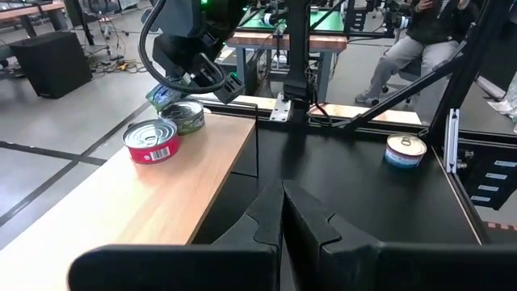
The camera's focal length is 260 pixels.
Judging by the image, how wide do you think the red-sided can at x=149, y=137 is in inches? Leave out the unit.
3.1

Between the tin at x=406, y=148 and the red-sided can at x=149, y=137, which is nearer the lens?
red-sided can

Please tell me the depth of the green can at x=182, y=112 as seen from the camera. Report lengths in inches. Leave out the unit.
18.8

